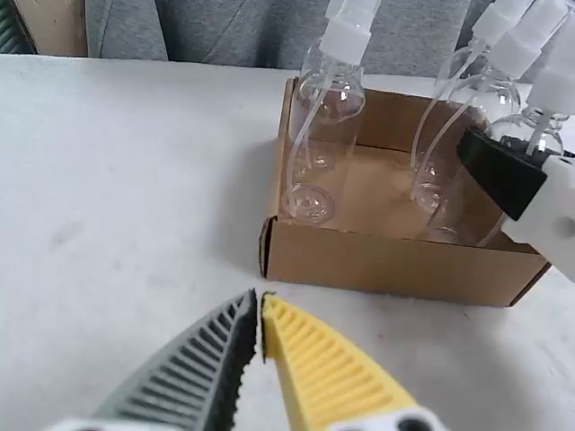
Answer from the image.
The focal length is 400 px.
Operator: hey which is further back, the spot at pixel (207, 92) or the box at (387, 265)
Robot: The spot at pixel (207, 92)
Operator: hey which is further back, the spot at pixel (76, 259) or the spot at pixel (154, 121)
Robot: The spot at pixel (154, 121)
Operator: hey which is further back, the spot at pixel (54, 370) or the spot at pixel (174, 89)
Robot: The spot at pixel (174, 89)
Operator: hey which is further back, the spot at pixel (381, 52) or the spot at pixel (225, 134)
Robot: The spot at pixel (381, 52)
